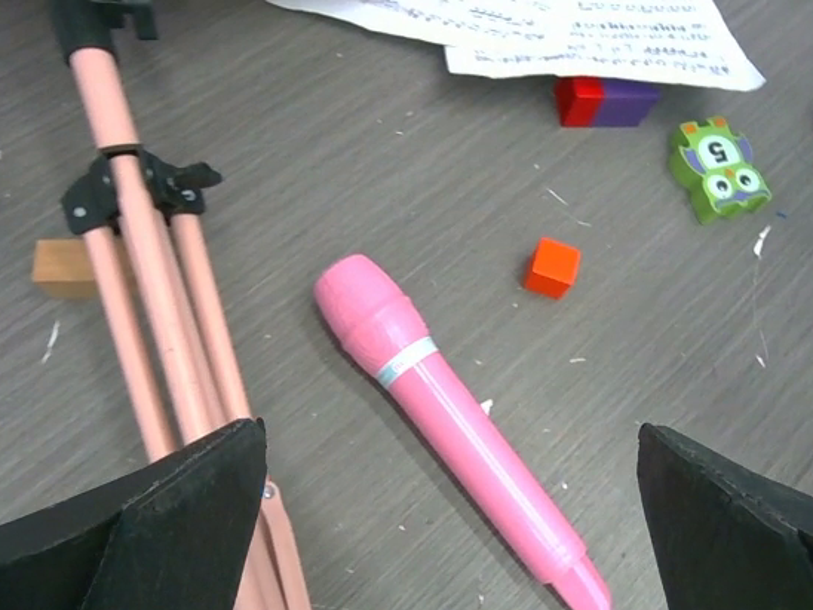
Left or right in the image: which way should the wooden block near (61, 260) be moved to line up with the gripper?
Right.
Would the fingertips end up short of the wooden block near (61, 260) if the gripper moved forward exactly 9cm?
Yes.
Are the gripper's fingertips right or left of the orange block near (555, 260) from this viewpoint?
Left.
